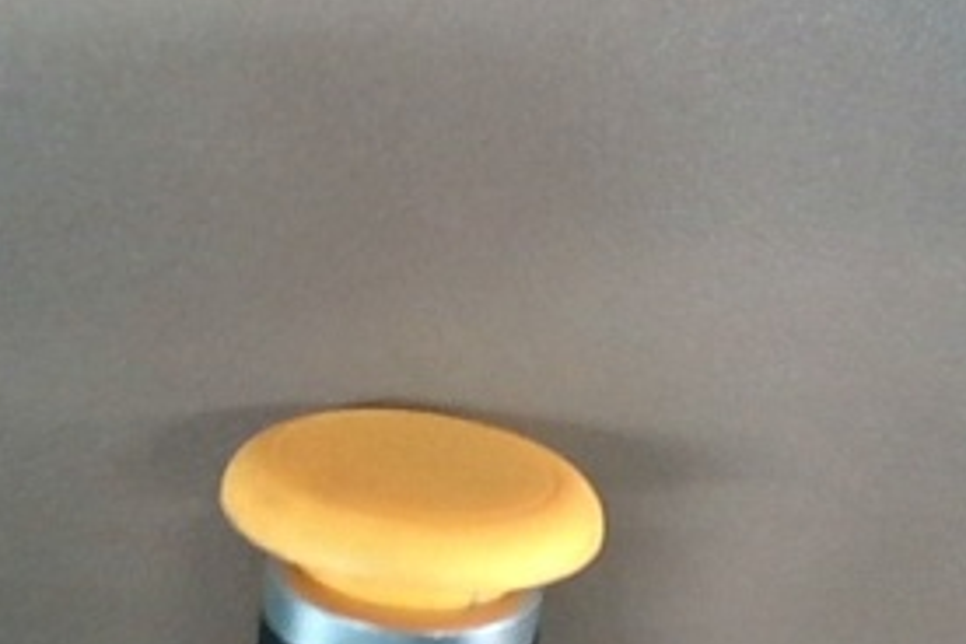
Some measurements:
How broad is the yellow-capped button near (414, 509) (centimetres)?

3.7 cm

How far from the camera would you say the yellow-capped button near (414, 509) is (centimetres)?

13.2 cm

